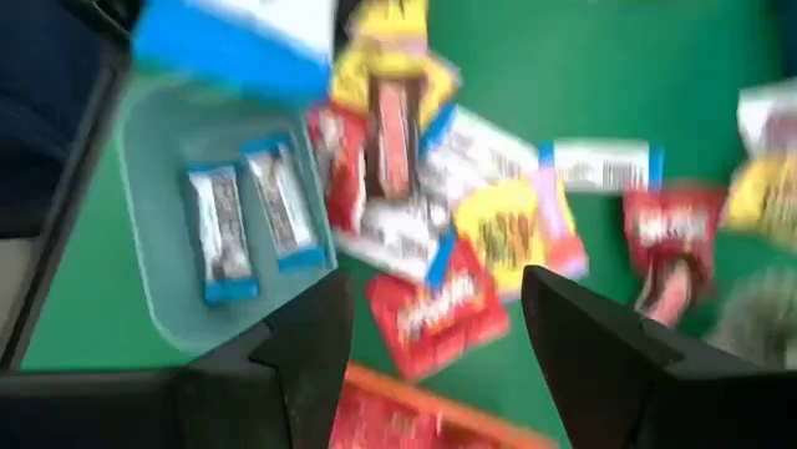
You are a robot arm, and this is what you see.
### Could you tell me the width of the brown PayDay wrapper located at 394,89?
1.3 in

### How far into the scene is the teal tray located at 187,124, counting from the camera?
10.4 in

### Report the longest visible dimension of the brown PayDay wrapper located at 394,89.
3.5 in

